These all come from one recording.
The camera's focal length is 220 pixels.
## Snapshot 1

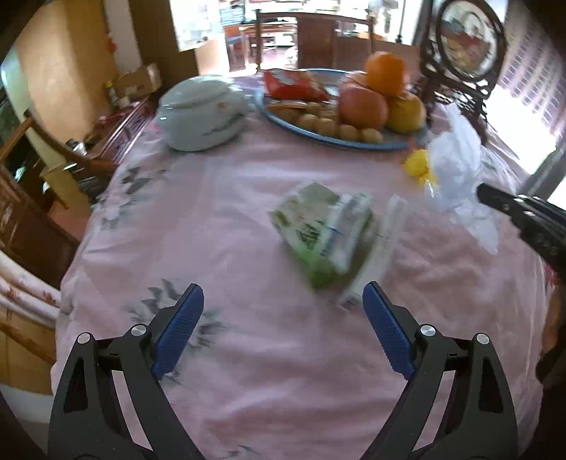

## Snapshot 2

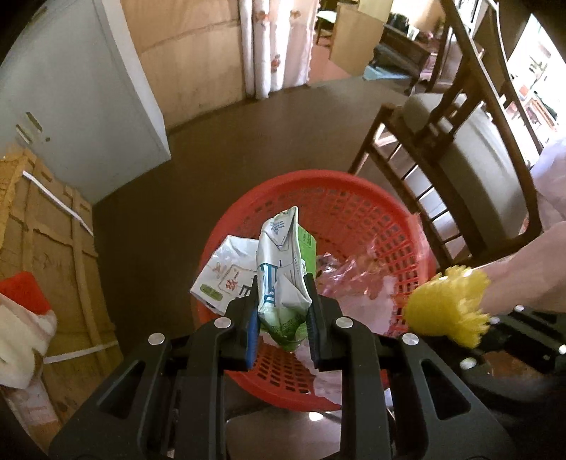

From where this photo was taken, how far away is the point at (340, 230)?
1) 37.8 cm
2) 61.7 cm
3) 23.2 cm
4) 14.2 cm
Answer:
3) 23.2 cm
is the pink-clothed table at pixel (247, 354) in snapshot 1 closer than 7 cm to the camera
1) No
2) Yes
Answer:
1) No
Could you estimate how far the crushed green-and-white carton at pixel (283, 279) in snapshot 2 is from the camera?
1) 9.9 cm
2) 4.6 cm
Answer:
1) 9.9 cm
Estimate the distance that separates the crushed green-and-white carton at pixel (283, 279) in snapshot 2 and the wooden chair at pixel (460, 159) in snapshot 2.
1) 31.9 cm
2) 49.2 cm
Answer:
2) 49.2 cm
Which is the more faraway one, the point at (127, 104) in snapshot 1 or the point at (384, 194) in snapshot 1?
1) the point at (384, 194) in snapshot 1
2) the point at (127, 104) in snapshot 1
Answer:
2) the point at (127, 104) in snapshot 1
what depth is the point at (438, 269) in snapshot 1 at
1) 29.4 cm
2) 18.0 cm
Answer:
2) 18.0 cm
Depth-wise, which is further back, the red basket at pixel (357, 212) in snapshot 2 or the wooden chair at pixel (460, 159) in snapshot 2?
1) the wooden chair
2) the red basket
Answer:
1) the wooden chair
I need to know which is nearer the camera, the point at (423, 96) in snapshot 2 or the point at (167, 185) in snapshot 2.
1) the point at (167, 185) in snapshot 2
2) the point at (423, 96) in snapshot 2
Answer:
2) the point at (423, 96) in snapshot 2
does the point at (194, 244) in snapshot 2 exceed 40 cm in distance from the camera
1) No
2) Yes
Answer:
2) Yes
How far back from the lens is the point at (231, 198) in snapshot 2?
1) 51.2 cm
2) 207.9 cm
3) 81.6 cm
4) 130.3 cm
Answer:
3) 81.6 cm
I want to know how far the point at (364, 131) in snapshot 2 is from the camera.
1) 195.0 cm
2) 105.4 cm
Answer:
2) 105.4 cm
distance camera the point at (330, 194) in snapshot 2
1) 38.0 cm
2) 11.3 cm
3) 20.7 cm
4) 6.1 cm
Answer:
3) 20.7 cm
